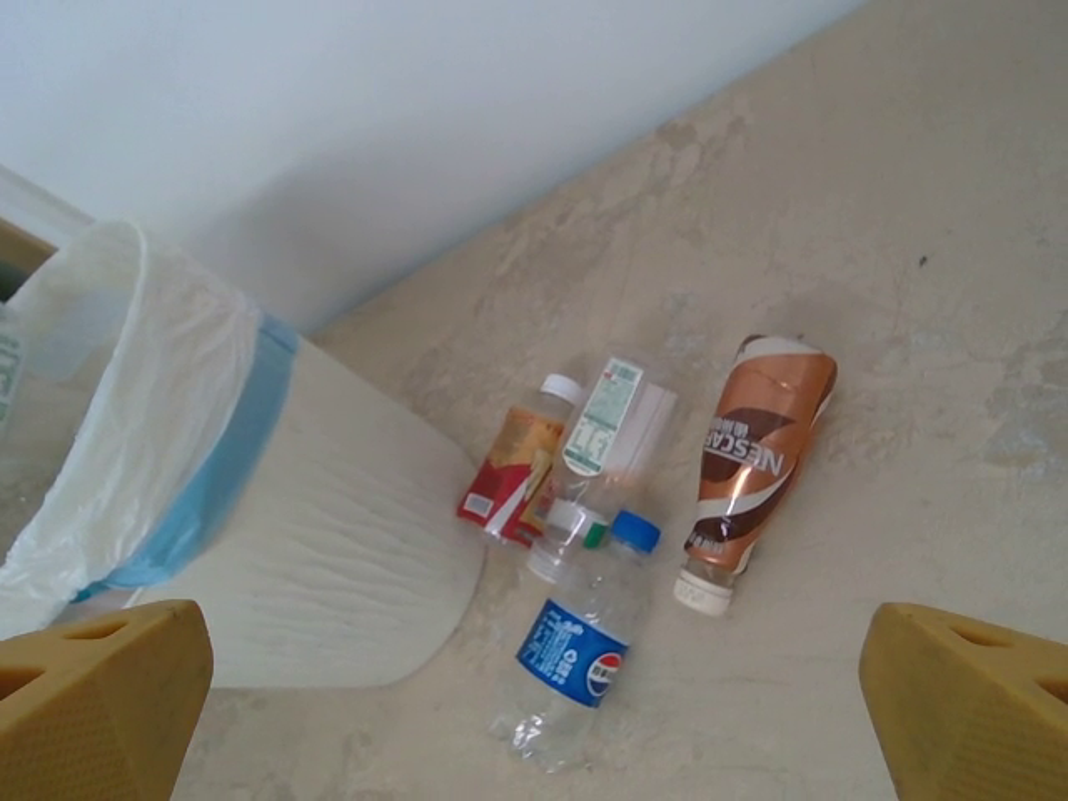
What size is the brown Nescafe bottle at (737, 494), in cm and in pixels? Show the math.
Actual size ~ 16.2 cm
Edge pixels: (693, 609), (796, 342)
Size in the image = sqrt((796 - 693)**2 + (609 - 342)**2) = 286 px
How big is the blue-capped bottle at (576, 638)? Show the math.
Actual size ~ 15.2 cm
Edge pixels: (527, 756), (629, 513)
Size in the image = sqrt((629 - 527)**2 + (756 - 513)**2) = 264 px
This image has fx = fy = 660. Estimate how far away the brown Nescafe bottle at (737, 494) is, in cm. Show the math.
Distance = focal length * actual size / size in the image = 660 * 16.2 / 286 = 37.4 cm
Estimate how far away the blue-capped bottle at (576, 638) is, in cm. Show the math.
Distance = focal length * actual size / size in the image = 660 * 15.2 / 264 = 38.0 cm
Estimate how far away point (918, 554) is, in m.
0.349
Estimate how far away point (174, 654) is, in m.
0.086
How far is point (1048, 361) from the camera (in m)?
0.352
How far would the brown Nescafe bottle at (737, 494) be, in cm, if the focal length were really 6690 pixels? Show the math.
Distance = focal length * actual size / size in the image = 6690 * 16.2 / 286 = 378.9 cm
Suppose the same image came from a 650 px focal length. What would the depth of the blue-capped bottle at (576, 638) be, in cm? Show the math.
Distance = focal length * actual size / size in the image = 650 * 15.2 / 264 = 37.4 cm
